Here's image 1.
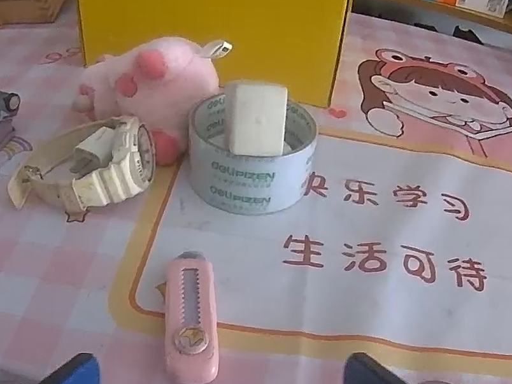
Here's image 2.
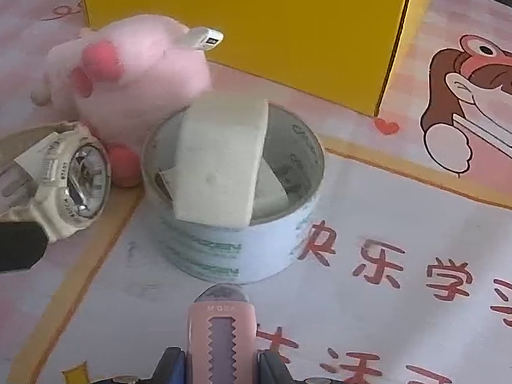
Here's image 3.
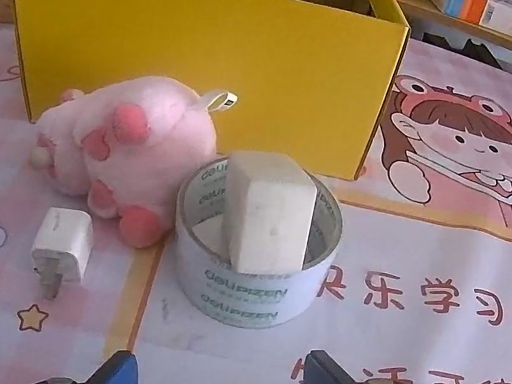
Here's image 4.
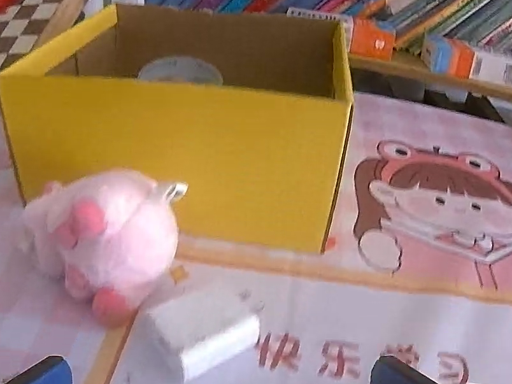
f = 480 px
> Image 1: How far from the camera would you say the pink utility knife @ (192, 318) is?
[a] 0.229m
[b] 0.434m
[a]
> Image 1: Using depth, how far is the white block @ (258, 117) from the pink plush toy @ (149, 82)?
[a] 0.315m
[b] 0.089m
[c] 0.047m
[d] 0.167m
[b]
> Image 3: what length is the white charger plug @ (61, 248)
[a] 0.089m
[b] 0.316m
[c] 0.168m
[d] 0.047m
[d]
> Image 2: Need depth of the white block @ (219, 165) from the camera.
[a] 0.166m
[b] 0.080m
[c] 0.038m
[a]
